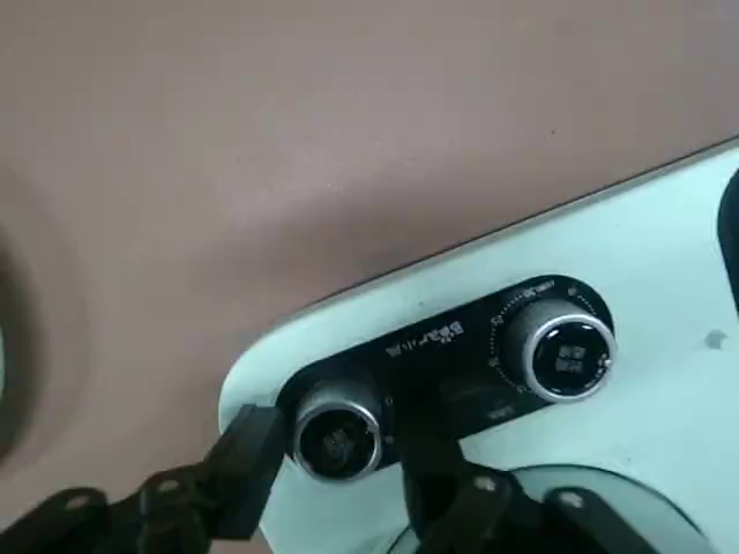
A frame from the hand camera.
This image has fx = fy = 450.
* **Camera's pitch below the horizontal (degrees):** 81°
